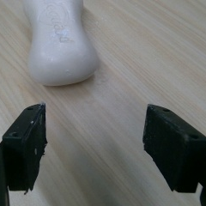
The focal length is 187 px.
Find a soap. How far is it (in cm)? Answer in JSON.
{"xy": [61, 40], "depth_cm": 12.9}
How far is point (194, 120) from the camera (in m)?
0.14
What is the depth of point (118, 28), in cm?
17.3
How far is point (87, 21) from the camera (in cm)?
17.4
